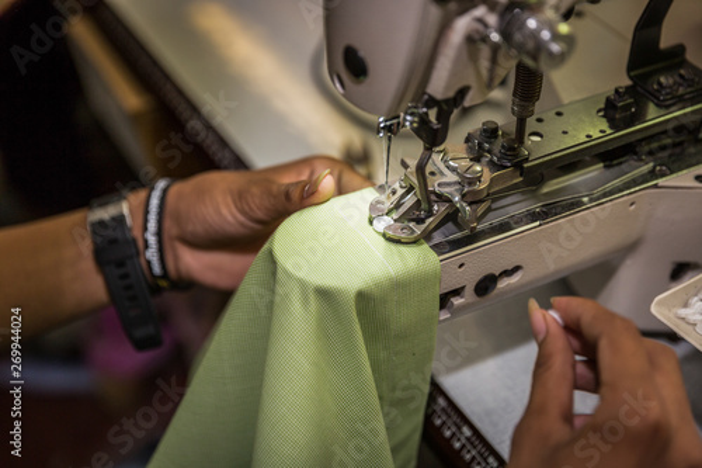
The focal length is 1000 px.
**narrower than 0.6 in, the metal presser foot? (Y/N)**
N

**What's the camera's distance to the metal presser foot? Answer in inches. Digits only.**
13.9

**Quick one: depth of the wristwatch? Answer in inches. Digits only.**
19.0

